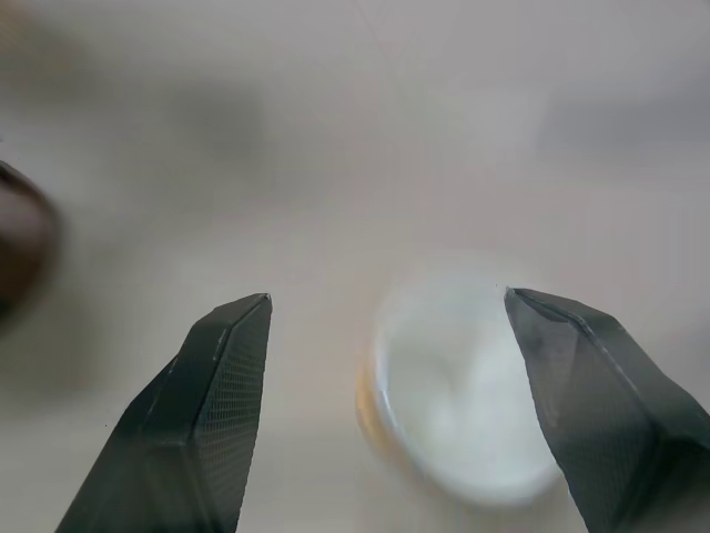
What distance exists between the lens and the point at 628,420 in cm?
6.2

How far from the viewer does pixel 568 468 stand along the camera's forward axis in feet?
0.253

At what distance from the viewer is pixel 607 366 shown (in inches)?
2.60

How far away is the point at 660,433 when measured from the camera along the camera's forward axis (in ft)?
0.188

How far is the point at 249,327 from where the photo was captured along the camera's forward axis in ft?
0.274

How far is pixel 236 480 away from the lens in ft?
0.238

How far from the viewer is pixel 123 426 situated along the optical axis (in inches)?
2.40

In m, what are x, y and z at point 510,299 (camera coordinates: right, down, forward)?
(0.037, 0.007, 0.099)

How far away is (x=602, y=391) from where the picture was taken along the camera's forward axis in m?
0.067

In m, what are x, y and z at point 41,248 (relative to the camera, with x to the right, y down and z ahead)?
(-0.146, -0.009, 0.205)

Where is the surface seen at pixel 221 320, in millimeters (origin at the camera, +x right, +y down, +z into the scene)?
(-23, 9, 78)

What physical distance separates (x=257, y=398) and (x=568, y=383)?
5.8cm

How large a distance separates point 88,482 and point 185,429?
0.015 meters

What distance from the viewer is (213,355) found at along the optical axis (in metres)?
0.068
